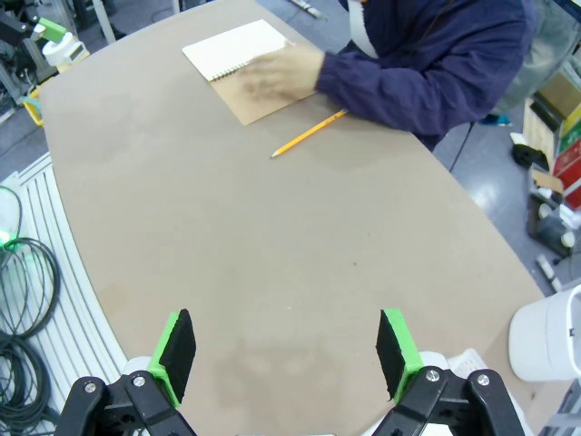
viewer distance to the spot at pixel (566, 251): 56.5 inches
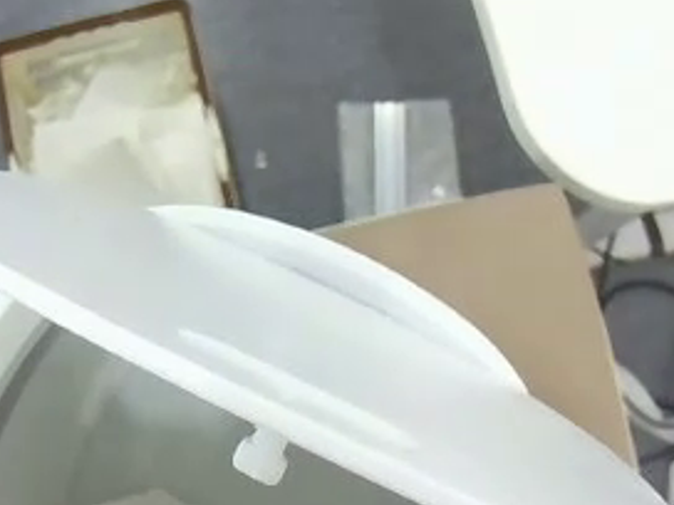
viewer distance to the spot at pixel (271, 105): 48.7 inches
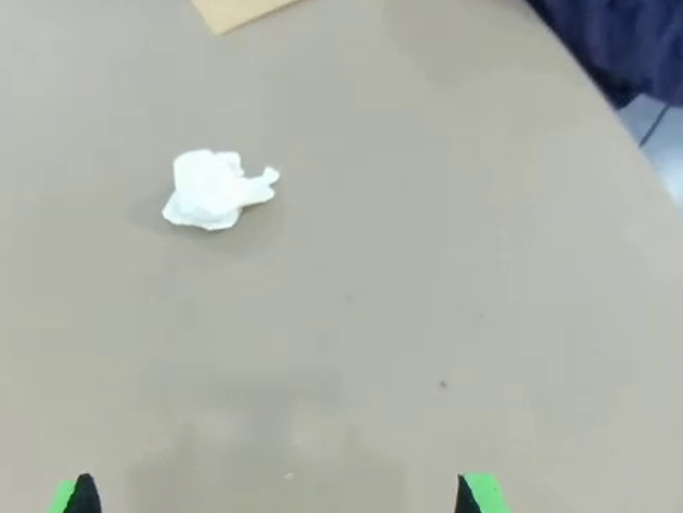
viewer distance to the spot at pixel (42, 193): 15.4 inches
